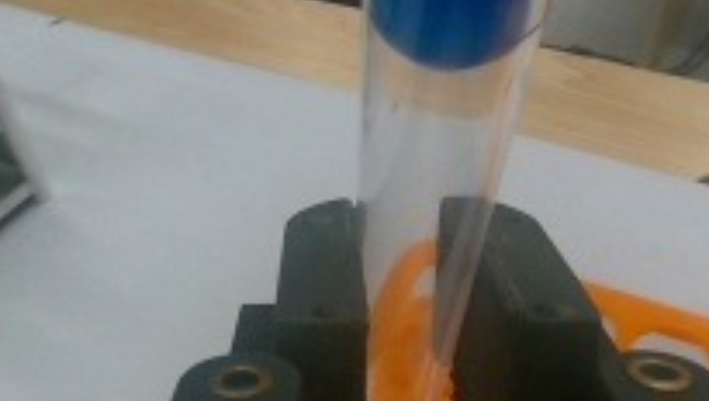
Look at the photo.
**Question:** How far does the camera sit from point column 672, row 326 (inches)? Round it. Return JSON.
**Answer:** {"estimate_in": 7}

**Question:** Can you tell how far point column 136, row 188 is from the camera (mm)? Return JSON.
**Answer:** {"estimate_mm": 304}

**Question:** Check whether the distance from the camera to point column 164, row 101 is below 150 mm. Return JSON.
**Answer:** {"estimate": false}

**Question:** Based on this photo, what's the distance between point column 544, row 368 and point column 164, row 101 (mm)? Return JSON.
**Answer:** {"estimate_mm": 300}

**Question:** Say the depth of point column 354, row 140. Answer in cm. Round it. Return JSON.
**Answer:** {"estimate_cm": 32}

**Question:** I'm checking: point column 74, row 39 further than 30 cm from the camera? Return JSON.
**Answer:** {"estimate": true}

